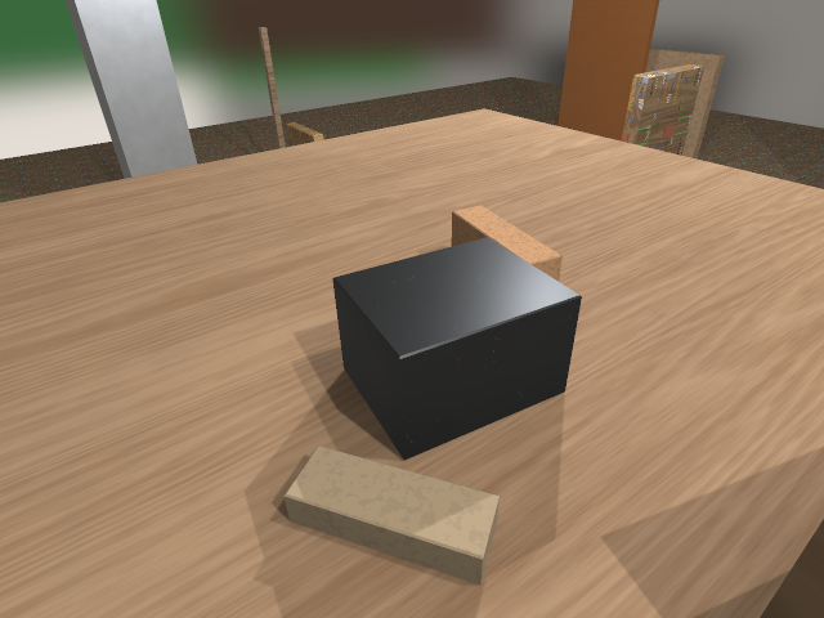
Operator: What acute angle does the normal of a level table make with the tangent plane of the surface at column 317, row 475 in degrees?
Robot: approximately 90 deg
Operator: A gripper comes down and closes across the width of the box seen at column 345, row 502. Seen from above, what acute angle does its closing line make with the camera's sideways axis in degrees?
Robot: approximately 69 deg
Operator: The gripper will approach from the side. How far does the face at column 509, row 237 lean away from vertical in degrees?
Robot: approximately 90 deg
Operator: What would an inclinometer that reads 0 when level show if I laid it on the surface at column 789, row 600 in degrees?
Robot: approximately 90 deg
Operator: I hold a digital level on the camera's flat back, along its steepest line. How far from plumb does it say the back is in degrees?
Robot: approximately 33 deg
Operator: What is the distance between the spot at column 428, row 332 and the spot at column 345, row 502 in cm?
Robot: approximately 8 centimetres
